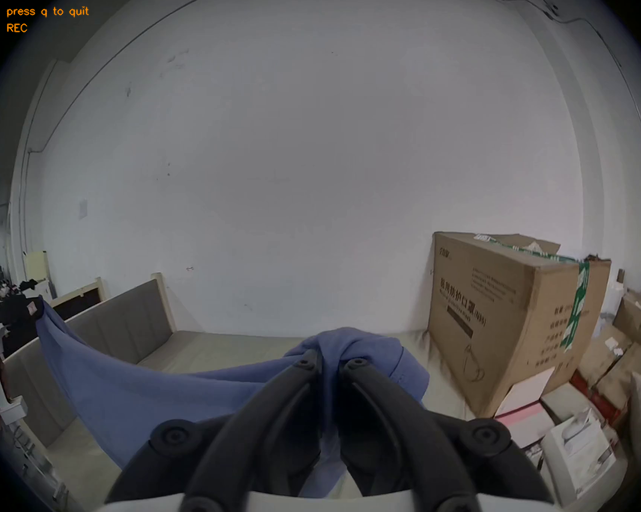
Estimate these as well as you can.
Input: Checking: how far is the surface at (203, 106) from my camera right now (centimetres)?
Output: 84.9 cm.
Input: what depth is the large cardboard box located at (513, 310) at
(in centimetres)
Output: 36.0 cm.
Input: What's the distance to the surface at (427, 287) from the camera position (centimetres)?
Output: 94.0 cm.
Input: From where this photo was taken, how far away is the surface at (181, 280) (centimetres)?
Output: 105.8 cm.
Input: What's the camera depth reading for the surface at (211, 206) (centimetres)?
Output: 95.8 cm.
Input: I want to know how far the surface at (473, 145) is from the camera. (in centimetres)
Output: 75.9 cm.
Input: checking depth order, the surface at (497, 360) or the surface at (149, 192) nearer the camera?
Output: The surface at (497, 360).
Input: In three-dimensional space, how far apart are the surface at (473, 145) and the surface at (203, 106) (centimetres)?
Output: 138.9 cm.
